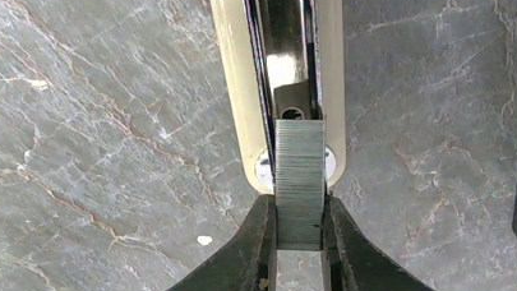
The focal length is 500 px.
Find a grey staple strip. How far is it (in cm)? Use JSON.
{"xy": [299, 138], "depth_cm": 12.9}
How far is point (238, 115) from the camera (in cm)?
16.1
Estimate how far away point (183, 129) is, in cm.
16.8
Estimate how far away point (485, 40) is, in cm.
15.6
